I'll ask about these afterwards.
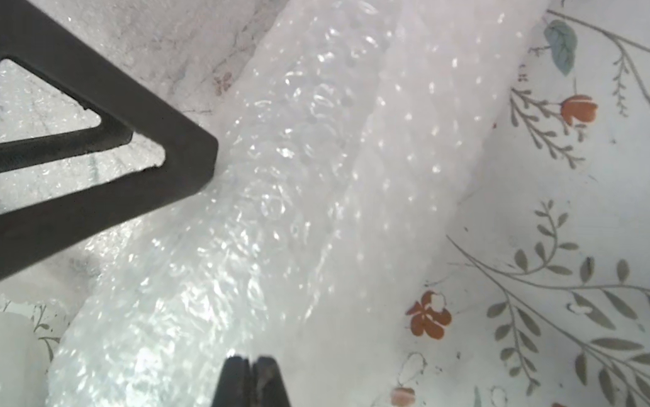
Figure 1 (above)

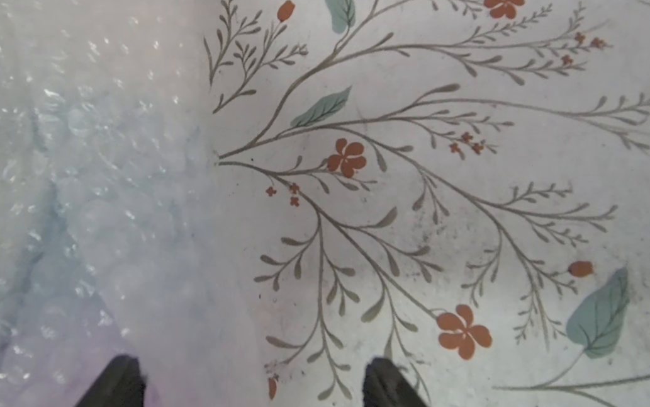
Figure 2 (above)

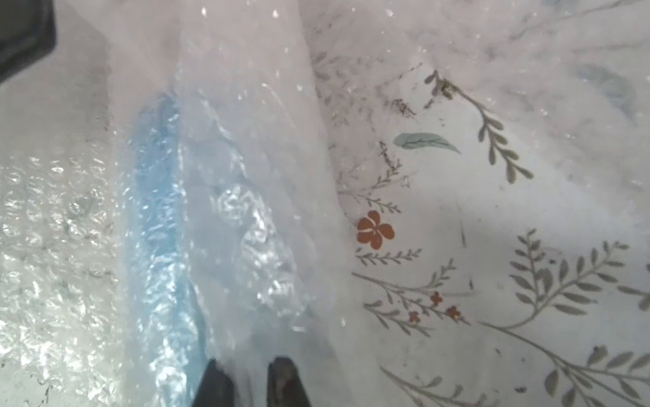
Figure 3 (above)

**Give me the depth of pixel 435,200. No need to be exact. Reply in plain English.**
Looks like 18 centimetres.

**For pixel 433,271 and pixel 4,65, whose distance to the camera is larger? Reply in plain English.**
Pixel 433,271 is farther.

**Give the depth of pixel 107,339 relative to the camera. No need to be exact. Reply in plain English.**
About 19 centimetres from the camera.

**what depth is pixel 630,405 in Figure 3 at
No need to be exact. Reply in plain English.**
I'd say 15 centimetres.

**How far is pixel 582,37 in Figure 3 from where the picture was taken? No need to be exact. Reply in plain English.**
It's 18 centimetres away.

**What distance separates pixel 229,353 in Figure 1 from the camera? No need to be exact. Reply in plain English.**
Approximately 12 centimetres.

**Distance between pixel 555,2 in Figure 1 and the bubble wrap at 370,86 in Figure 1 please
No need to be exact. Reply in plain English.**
That's roughly 11 centimetres.

